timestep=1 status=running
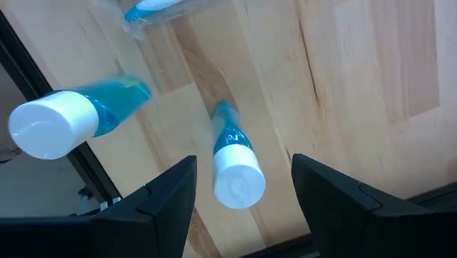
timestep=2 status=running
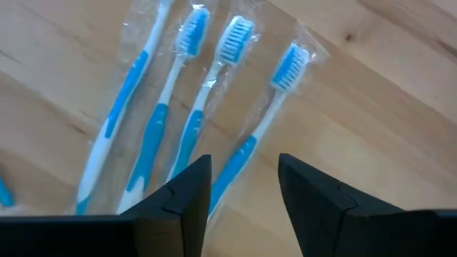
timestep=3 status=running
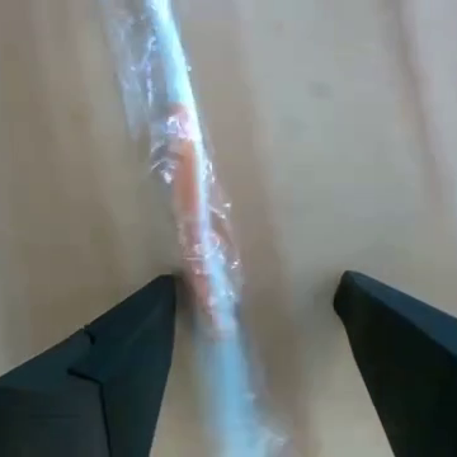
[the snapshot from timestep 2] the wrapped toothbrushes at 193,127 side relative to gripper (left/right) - Left
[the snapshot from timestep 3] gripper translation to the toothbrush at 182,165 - Left 21 mm, then up 35 mm, then back 3 mm
